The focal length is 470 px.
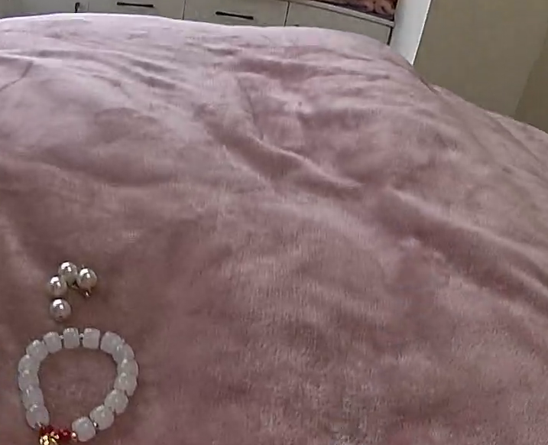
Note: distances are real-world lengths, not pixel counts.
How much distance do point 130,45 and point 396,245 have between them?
503 mm

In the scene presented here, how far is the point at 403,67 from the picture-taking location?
0.64m

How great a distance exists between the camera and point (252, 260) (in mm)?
276

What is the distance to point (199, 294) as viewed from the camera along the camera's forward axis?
0.25 metres

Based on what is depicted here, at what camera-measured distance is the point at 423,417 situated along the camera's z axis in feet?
0.63

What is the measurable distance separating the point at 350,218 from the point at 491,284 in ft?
0.36

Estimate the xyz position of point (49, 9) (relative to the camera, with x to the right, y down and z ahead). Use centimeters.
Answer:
(-79.6, -86.5, 152.4)

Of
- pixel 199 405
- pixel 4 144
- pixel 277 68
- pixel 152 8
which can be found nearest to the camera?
pixel 199 405

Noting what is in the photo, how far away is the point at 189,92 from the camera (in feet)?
1.64

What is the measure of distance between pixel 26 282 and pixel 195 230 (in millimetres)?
108

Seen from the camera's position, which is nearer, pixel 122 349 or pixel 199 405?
pixel 199 405

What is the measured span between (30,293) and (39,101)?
284 mm

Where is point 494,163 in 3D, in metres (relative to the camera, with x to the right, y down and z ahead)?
(0.199, -0.063, 0.394)

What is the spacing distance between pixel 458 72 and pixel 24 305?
141.4 cm

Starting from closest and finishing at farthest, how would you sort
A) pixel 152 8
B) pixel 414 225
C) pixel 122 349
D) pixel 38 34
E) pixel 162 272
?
1. pixel 122 349
2. pixel 162 272
3. pixel 414 225
4. pixel 38 34
5. pixel 152 8

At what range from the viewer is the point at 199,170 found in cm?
35.9

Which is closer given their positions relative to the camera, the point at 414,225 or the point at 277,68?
the point at 414,225

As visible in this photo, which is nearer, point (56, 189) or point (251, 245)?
point (251, 245)

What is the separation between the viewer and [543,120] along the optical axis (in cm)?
146.4

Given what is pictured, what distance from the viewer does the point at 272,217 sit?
31.8 cm

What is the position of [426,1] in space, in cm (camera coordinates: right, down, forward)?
(46.7, -68.4, 125.6)

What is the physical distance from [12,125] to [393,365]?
0.38m

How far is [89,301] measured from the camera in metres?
0.24
